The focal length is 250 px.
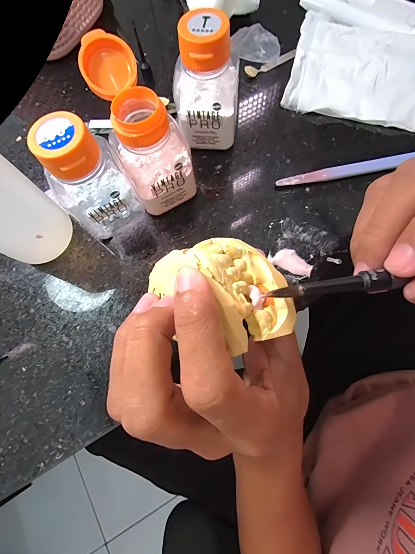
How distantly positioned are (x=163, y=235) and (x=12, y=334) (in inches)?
4.76

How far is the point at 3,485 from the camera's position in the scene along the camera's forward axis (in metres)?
0.145

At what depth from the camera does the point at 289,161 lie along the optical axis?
197mm

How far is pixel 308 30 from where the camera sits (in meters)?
0.226

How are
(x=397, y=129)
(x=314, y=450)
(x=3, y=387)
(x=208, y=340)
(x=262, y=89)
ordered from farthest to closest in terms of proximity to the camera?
(x=314, y=450) > (x=262, y=89) > (x=397, y=129) > (x=3, y=387) > (x=208, y=340)

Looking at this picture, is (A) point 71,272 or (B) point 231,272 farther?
(A) point 71,272

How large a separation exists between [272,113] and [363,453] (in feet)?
1.162

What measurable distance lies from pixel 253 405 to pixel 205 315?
0.039 m

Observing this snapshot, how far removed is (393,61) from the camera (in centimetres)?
20.7

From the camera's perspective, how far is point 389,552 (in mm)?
198

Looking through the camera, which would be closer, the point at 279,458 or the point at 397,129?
the point at 279,458

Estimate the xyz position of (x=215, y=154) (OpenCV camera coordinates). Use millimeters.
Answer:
(6, -98, 202)

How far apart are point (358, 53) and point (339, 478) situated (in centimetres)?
41.3

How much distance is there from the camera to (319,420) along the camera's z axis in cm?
35.6

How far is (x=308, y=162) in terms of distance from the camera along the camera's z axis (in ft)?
0.643

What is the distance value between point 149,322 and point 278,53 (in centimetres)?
25.9

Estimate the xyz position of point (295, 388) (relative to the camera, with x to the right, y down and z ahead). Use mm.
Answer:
(46, 58, 133)

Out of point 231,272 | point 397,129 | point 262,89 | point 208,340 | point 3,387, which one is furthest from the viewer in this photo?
point 262,89

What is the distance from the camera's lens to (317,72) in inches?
8.41

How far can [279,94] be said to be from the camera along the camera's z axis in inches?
8.40

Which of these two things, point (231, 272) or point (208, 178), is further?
point (208, 178)

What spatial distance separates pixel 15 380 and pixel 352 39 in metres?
0.372

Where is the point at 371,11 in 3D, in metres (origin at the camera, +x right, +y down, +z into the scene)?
(0.151, -0.245, 0.234)
